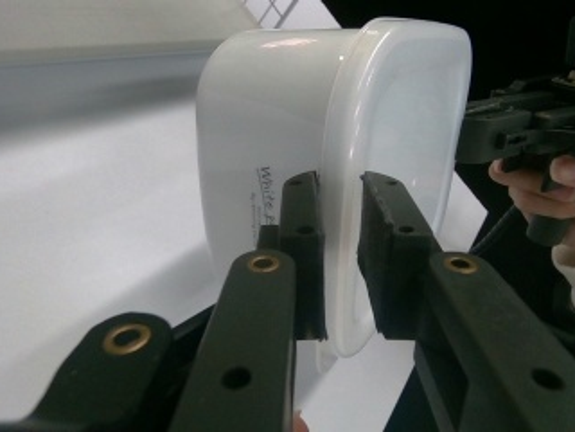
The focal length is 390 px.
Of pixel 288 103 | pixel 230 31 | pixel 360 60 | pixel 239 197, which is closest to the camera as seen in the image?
pixel 360 60

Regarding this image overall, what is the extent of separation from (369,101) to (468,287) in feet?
0.216

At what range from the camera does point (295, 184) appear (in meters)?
0.109

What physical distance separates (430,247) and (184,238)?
0.186 m

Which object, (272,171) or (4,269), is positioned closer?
(272,171)

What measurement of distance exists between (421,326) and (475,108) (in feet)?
0.526

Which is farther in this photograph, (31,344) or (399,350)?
(399,350)

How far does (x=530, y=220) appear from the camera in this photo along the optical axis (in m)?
0.268

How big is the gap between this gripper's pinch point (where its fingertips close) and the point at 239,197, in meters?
0.063

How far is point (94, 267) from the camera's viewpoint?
20.3 centimetres

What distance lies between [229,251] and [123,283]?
71 mm

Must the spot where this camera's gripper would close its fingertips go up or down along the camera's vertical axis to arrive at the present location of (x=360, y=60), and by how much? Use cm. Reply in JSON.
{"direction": "up", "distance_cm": 4.1}

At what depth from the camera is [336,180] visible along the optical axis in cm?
11.3

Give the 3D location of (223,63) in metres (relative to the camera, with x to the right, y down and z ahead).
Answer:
(-0.025, -0.059, 0.154)

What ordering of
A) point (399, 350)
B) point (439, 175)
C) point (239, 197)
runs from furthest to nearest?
point (399, 350)
point (439, 175)
point (239, 197)

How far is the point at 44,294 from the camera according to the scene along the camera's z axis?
0.184m

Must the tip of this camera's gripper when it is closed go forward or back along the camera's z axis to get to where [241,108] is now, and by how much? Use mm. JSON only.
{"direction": "forward", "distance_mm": 41}

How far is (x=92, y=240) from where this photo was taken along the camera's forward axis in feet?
0.686

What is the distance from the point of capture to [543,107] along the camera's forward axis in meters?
0.219

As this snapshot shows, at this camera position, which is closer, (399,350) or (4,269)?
(4,269)

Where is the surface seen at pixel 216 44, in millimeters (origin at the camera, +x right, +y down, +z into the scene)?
(-61, -149, 342)

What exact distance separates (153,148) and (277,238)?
0.197m

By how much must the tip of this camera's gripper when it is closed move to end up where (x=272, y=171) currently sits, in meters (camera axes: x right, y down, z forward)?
(-0.018, -0.012, 0.039)

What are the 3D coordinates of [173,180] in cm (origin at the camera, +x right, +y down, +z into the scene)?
(-7.3, -2.3, 25.8)

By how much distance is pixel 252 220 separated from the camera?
0.162m

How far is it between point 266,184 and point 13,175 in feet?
0.457

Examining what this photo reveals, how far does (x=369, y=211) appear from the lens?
101mm
